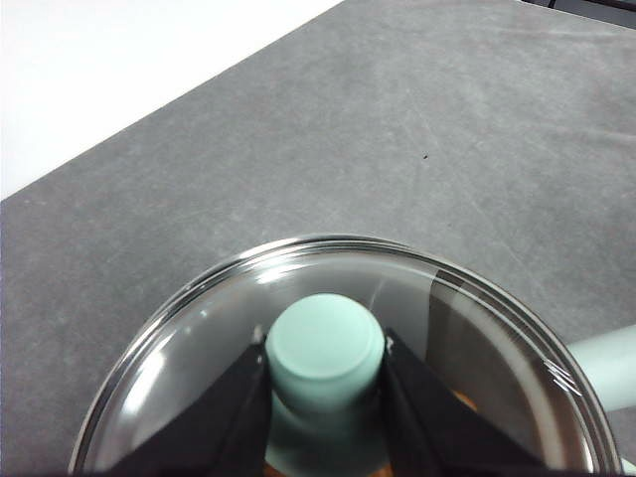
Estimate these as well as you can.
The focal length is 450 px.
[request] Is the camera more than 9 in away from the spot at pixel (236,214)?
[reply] yes
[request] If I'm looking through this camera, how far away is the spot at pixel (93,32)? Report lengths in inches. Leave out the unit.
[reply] 16.5
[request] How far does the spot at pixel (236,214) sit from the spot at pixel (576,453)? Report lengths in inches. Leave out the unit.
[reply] 12.7
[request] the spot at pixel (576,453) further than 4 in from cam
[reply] yes
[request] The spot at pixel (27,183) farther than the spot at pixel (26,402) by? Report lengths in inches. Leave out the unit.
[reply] 5.5
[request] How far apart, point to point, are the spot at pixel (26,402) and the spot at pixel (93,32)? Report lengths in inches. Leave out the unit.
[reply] 12.7
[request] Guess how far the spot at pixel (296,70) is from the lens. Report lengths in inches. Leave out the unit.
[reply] 21.7
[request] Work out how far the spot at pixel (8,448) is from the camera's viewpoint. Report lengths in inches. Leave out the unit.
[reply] 11.0
